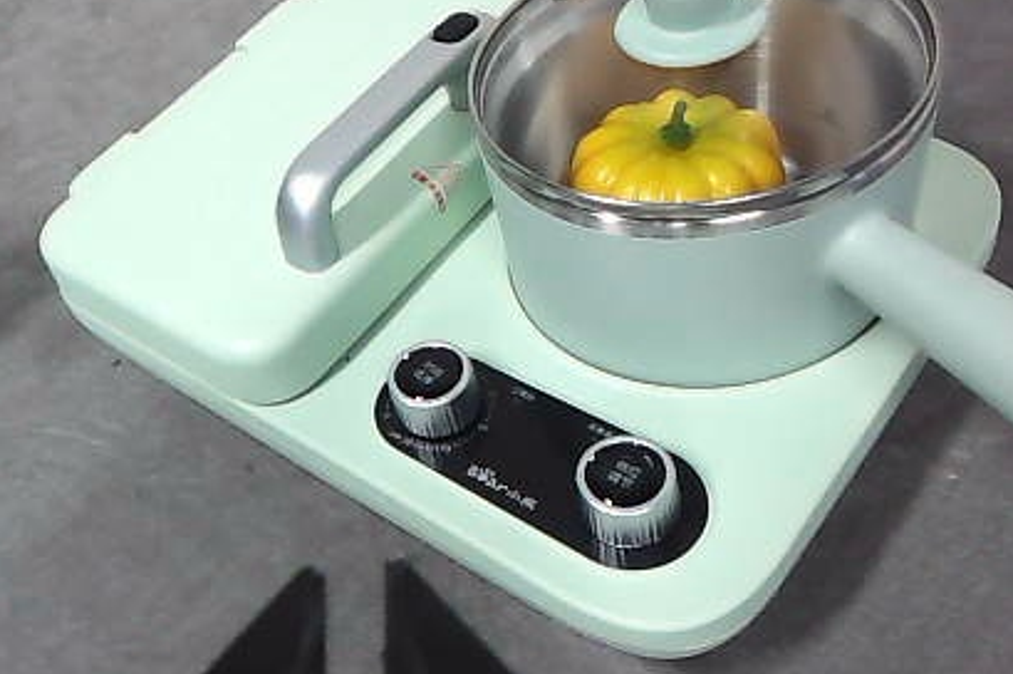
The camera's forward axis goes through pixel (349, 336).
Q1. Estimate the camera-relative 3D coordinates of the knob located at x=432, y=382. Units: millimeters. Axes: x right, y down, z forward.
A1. (31, 18, 417)

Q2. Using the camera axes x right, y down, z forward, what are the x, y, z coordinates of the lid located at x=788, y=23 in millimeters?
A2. (159, -114, 407)

